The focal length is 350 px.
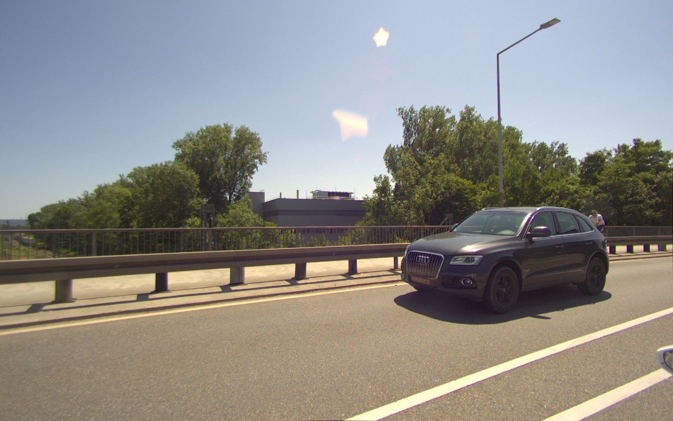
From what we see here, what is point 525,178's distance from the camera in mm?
44800

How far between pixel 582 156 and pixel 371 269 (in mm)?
35169

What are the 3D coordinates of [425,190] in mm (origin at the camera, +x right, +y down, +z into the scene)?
(11891, -2971, 47764)

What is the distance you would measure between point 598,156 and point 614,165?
4600 millimetres

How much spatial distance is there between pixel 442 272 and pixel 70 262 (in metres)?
5.72

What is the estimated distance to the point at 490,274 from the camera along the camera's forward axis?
17.4ft

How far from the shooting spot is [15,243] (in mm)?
7009

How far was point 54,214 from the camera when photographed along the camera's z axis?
157 feet

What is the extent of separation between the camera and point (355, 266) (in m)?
8.51

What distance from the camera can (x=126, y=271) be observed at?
5512 mm

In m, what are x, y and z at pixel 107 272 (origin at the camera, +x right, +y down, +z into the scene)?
(-3.59, 0.89, 5.35)

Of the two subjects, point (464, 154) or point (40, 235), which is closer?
point (40, 235)

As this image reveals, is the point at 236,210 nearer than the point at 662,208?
No

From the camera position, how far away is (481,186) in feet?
154

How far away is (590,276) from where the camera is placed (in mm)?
6848

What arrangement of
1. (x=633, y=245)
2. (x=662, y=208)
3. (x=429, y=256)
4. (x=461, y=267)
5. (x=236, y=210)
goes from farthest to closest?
(x=236, y=210) → (x=662, y=208) → (x=633, y=245) → (x=429, y=256) → (x=461, y=267)

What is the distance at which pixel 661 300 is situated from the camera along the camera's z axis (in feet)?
19.7

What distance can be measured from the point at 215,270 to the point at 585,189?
109ft

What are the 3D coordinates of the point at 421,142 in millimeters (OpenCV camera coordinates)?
(16300, -13403, 68692)

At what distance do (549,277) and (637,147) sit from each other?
116 ft

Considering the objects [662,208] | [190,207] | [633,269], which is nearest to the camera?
[633,269]

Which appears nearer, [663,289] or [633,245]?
[663,289]

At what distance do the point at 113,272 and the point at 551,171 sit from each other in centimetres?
6208
